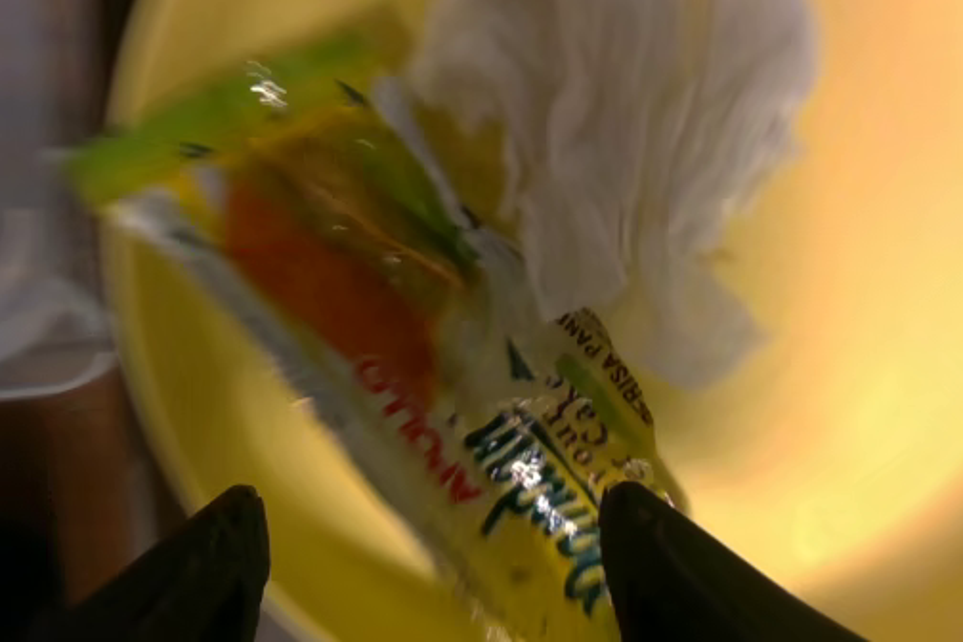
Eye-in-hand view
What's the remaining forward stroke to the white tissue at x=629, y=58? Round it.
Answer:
That'd be 2 inches.
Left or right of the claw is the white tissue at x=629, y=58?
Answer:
I'm going with right.
